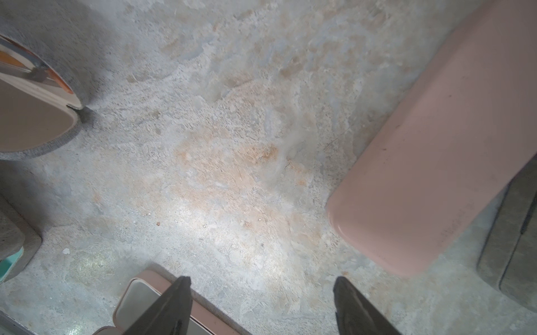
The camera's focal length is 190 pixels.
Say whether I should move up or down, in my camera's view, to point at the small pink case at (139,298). down
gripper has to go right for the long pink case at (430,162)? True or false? True
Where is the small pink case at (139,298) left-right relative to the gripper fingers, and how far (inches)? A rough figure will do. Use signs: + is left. +5
